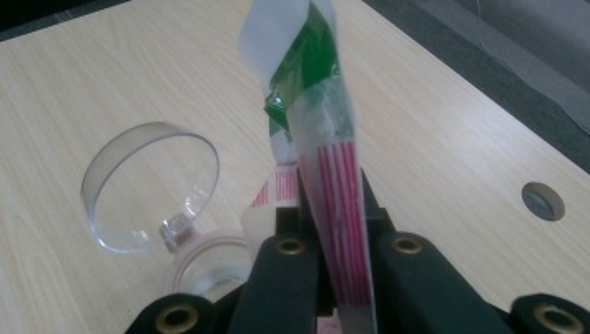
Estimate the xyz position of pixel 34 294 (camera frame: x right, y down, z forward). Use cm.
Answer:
(-21.4, 10.5, 29.2)

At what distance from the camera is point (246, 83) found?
1.409ft

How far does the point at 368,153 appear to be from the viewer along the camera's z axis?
1.312 ft

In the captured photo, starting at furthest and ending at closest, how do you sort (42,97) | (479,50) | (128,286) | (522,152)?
(479,50) > (522,152) > (42,97) > (128,286)

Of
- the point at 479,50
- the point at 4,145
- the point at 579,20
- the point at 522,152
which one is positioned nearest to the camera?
the point at 4,145

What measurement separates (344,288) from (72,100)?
1.371 feet

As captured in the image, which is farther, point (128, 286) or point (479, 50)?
point (479, 50)

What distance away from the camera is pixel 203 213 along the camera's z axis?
1.127 feet

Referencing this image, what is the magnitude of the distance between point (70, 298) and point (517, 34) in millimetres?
1745

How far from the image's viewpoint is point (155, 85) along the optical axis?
413 millimetres

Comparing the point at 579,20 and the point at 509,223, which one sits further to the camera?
the point at 579,20

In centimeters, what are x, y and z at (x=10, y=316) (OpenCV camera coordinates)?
(-22.5, 11.9, 28.2)

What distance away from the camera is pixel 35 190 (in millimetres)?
336

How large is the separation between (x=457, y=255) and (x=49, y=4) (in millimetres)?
606

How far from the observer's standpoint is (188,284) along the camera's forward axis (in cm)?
23.3

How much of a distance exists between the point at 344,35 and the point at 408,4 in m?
1.18

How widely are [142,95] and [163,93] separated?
0.077 feet

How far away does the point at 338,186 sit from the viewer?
7.5cm

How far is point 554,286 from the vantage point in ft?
1.15

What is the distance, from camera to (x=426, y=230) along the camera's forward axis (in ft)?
1.19

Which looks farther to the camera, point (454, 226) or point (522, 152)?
point (522, 152)

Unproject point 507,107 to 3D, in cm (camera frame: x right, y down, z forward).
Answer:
(74.7, -21.0, 126.6)

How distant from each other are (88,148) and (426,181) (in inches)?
13.95
